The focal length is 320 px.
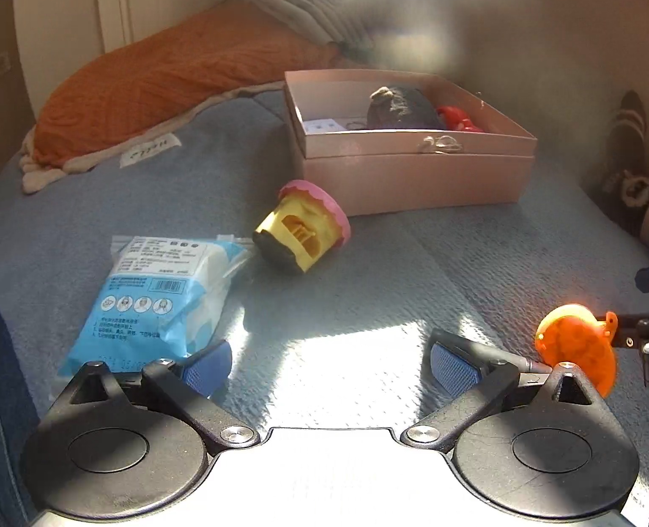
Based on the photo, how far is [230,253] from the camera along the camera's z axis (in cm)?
16.9

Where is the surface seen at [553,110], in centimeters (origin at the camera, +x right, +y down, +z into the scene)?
(35.8, -24.2, 35.7)

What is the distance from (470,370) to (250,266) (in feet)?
0.49

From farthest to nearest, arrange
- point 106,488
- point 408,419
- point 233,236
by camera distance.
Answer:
point 233,236, point 408,419, point 106,488

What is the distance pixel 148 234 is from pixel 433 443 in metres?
0.24

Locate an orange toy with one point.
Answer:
(577, 346)

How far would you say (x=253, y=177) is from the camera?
0.28 metres

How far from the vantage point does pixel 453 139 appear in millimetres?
187

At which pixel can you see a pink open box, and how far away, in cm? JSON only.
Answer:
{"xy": [416, 172], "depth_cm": 20.9}

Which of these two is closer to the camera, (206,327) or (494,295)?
(206,327)

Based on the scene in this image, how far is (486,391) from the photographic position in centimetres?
7.6

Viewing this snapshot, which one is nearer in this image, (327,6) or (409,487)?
(409,487)

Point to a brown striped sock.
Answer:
(629, 163)

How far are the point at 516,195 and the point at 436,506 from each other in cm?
27.2

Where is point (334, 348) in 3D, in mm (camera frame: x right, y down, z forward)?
(5, 44, 162)

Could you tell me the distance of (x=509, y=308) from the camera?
0.17 m

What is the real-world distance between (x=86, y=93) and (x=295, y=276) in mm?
532

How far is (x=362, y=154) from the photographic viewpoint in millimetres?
194

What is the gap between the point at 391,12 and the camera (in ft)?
1.64

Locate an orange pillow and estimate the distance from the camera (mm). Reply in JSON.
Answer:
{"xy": [158, 84], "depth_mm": 389}

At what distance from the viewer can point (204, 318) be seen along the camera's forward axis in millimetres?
143
